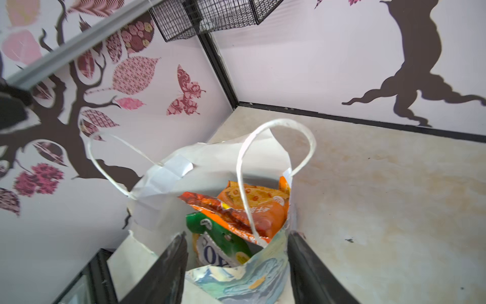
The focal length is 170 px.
the green packet at column 221, row 249 alignment move from the tool axis:
0.6 in left / 4.7 in down
required lateral move for the orange snack packet at column 223, row 209:
left
measured depth of the green packet at column 221, row 249:
8.4 in
